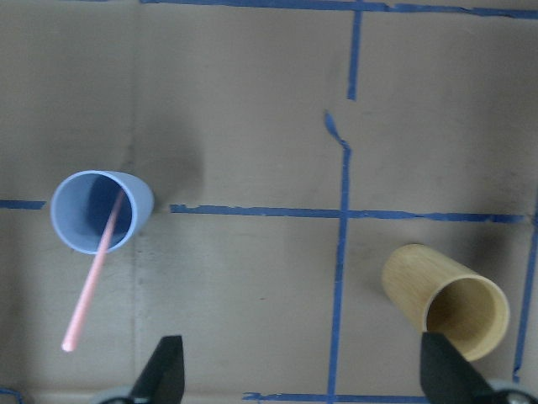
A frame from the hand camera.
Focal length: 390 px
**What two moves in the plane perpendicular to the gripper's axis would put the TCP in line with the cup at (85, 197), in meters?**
Shift 0.223 meters left and 0.038 meters up.

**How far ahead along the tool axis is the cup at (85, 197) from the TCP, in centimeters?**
Still 28.5 centimeters.

